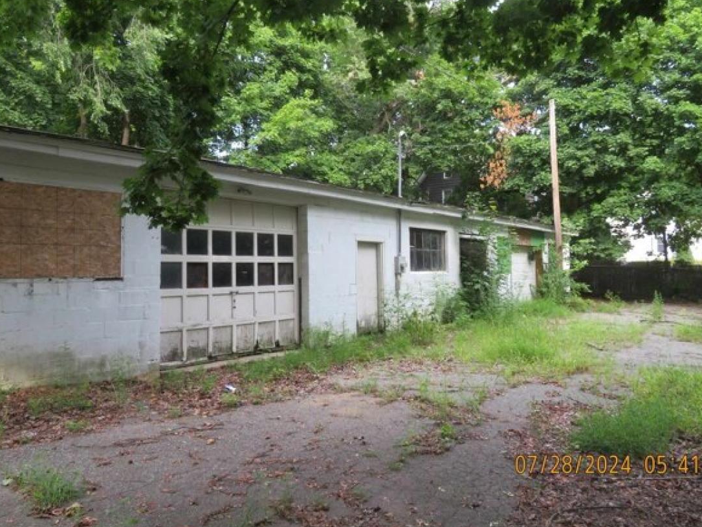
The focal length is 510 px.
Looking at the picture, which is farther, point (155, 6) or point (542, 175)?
point (542, 175)

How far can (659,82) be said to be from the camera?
19.3m

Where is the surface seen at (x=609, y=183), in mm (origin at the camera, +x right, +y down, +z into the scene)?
(10599, -3282, 20686)

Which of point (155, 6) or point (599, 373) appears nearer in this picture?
point (155, 6)

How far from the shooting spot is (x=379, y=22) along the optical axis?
15.1ft

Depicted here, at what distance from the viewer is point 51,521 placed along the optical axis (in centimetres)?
316

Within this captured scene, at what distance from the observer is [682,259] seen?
95.6ft

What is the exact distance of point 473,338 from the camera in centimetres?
988

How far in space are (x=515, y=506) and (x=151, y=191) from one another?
315 cm

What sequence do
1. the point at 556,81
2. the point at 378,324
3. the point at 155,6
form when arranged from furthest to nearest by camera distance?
the point at 556,81, the point at 378,324, the point at 155,6

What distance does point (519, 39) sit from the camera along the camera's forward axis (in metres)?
4.94

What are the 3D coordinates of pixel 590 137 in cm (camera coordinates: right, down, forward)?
(959, -504, 2016)

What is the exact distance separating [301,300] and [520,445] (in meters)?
5.76

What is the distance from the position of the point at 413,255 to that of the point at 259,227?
15.7ft

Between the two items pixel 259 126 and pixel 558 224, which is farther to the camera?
pixel 259 126

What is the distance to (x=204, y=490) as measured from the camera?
3576 millimetres

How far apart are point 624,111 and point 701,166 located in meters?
3.84

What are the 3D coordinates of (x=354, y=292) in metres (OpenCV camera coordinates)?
(0.07, 0.60, 10.49)

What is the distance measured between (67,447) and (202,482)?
1557 mm

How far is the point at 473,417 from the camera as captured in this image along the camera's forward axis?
5.21 meters

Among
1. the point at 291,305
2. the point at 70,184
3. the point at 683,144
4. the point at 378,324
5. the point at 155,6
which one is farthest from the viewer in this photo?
the point at 683,144

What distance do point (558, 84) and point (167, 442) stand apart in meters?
22.2

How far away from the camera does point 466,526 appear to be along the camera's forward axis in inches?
120
